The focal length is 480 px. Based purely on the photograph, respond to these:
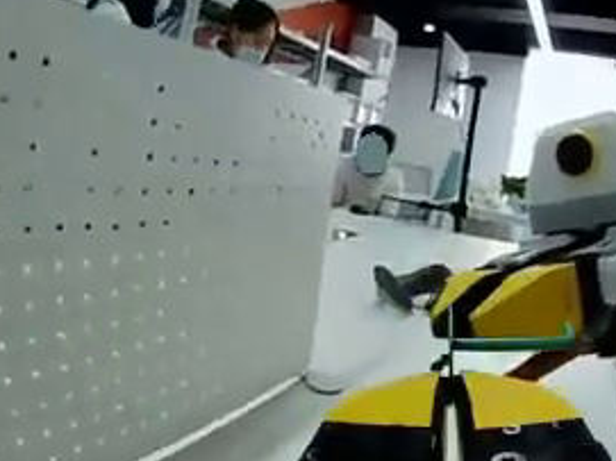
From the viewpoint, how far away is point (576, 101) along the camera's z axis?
16.009 feet

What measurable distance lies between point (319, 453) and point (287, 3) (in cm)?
448.6

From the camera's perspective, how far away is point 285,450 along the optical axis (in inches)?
18.46

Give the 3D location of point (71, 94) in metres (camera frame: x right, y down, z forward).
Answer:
(-0.161, -0.079, 0.282)

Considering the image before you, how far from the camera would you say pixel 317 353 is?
28.25 inches

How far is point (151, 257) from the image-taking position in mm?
379

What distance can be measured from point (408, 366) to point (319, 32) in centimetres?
436.1

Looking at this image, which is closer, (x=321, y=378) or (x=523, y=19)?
(x=321, y=378)

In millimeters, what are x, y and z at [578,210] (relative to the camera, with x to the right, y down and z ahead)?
(141, -8, 225)

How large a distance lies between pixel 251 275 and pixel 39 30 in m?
0.321

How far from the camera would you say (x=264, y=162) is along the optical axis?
478mm

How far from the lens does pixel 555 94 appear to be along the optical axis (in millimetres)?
5014

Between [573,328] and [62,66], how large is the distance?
314mm

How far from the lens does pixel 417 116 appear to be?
566.3 centimetres

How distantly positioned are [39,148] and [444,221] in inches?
90.50

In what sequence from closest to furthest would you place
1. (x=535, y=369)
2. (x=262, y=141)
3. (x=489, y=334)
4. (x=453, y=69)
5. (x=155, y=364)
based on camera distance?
(x=489, y=334) → (x=535, y=369) → (x=155, y=364) → (x=262, y=141) → (x=453, y=69)

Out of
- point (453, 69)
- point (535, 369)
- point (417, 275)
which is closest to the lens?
point (535, 369)

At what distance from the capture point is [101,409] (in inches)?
13.93

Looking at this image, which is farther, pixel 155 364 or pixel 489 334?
pixel 155 364

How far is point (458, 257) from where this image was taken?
1.521 metres

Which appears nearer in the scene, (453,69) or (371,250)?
(371,250)

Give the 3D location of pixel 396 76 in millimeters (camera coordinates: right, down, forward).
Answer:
(1101, -1973, 5853)

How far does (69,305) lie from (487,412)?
0.313m
